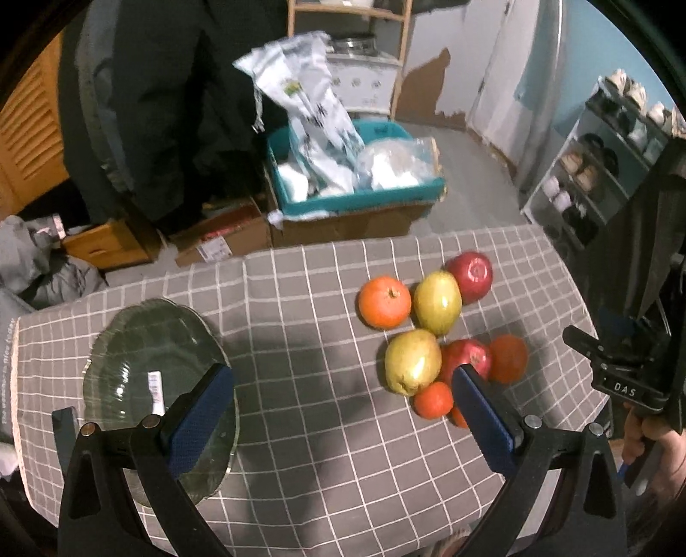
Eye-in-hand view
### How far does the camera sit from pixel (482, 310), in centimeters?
35.8 centimeters

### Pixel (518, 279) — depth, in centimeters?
38.9 centimeters

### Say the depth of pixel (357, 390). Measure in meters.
0.282 meters

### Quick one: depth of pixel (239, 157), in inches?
19.3 inches

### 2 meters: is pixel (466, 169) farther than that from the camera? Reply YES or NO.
NO

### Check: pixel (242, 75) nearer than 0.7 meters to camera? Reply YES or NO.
YES

